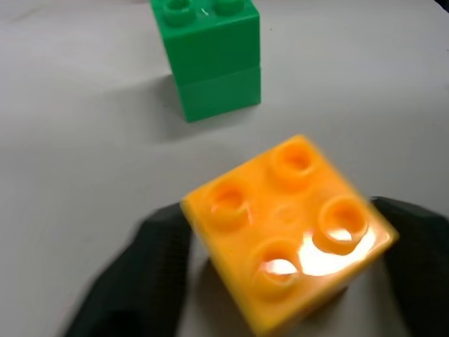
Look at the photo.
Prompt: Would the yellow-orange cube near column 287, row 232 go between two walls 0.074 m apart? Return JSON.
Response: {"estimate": true}

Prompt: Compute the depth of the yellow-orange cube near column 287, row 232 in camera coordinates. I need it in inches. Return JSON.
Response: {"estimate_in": 2.7}

